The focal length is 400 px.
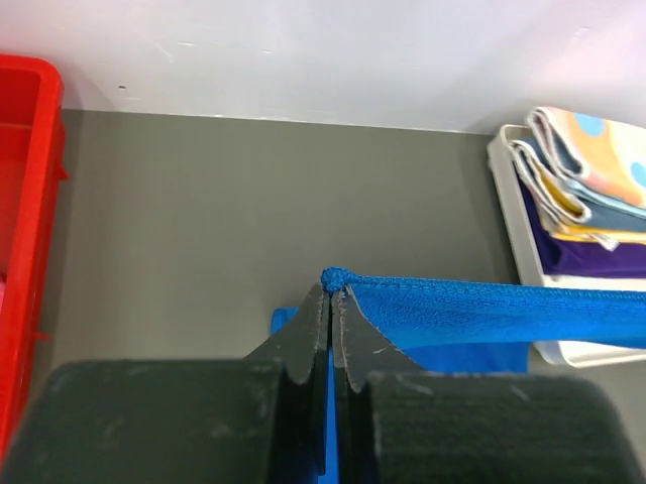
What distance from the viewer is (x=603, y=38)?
1.280ft

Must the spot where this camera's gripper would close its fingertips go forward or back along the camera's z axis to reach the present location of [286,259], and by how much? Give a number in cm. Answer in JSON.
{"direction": "forward", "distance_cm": 25.3}

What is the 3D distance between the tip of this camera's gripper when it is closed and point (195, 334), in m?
0.249

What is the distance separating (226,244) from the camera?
15.37 inches

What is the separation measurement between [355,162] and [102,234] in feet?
0.901

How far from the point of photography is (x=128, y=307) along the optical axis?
34.9 centimetres

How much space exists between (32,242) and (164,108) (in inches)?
7.69

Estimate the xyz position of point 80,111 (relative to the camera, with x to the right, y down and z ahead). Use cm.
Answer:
(-25.0, -13.2, 39.3)

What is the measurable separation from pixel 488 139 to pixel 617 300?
15.31 inches

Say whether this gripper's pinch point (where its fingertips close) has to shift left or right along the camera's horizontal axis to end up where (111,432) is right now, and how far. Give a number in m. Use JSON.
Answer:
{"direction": "left", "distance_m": 0.018}

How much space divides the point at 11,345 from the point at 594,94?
632 mm

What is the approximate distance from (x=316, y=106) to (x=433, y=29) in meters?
0.143

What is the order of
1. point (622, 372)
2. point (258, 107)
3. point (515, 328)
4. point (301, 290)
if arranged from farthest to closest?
1. point (622, 372)
2. point (258, 107)
3. point (301, 290)
4. point (515, 328)

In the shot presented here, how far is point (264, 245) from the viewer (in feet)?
1.314

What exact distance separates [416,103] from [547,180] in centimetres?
16.7

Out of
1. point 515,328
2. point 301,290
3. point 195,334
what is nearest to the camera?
point 515,328

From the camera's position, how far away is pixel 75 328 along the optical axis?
33.2cm

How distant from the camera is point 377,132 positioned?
1.591 ft

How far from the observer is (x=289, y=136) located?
449 millimetres

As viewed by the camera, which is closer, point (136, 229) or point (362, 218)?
point (136, 229)

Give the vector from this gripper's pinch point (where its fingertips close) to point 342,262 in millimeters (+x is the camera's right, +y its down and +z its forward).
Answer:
(14, 2, 269)

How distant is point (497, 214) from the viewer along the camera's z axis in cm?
49.5

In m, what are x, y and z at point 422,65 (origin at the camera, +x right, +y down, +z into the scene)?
(0.095, -0.179, 0.395)

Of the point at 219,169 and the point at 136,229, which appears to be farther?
the point at 219,169

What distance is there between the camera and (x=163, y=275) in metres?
0.365

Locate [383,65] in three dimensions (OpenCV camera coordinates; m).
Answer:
(0.054, -0.176, 0.389)

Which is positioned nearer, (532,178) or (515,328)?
(515,328)
